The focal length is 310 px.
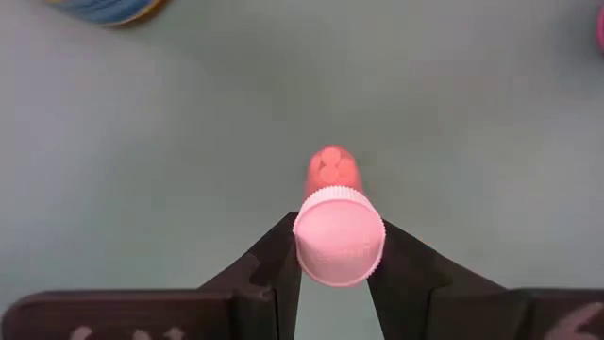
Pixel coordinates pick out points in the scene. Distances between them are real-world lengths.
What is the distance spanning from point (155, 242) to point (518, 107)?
197 millimetres

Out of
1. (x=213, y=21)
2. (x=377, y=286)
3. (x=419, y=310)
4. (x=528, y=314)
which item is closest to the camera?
(x=528, y=314)

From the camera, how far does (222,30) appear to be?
147 mm

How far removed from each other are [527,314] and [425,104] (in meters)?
0.130

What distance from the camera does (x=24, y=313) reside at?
35 millimetres

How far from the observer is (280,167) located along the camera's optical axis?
0.506 feet

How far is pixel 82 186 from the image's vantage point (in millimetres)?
152

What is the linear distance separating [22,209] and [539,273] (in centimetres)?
27.0

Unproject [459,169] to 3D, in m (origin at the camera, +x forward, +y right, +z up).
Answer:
(0.155, 0.079, 0.002)

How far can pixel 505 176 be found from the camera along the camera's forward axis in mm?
156

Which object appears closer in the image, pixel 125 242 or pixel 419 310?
pixel 419 310

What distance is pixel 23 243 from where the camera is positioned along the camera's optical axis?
0.505ft

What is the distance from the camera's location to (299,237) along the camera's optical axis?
7.9 cm

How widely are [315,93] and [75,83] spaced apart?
0.384 ft

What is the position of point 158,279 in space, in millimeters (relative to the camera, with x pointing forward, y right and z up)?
(158, -76, -55)

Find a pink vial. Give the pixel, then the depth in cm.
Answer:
(336, 231), 7.8 cm

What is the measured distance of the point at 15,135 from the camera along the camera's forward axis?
149 mm

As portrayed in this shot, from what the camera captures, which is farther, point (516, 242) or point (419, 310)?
point (516, 242)
